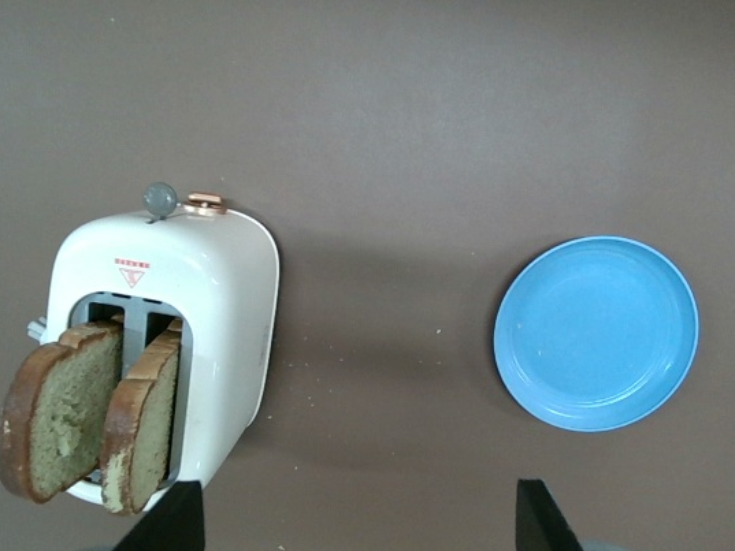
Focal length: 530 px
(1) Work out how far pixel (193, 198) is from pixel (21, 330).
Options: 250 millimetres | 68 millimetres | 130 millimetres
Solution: 250 millimetres
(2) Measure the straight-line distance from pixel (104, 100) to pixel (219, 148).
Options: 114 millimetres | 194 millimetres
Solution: 114 millimetres
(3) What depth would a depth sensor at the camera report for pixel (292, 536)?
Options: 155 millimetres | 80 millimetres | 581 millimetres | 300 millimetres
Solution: 581 millimetres
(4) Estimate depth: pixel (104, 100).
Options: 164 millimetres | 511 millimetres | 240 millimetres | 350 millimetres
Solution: 511 millimetres
